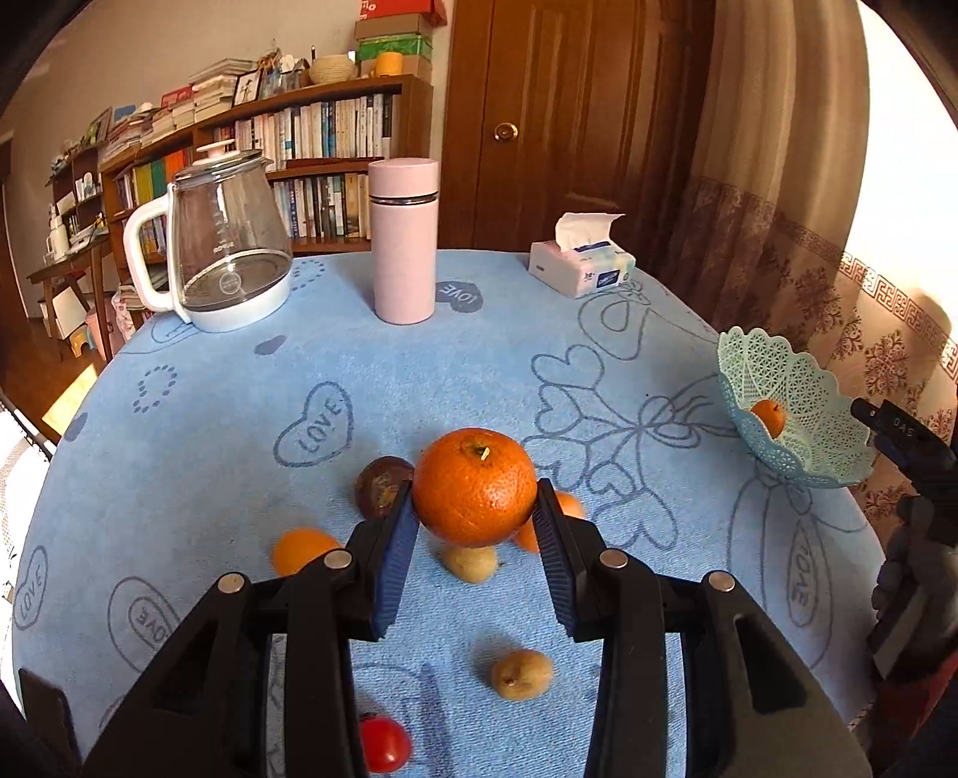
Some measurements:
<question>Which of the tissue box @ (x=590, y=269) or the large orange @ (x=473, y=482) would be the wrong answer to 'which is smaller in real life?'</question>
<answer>the tissue box</answer>
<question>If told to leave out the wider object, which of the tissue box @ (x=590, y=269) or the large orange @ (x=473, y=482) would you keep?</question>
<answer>the large orange</answer>
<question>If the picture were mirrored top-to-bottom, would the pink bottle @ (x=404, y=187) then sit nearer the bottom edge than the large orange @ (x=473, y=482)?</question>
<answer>yes</answer>
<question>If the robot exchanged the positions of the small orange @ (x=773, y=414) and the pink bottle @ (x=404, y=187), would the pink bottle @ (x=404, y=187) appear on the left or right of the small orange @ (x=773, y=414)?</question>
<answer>right</answer>
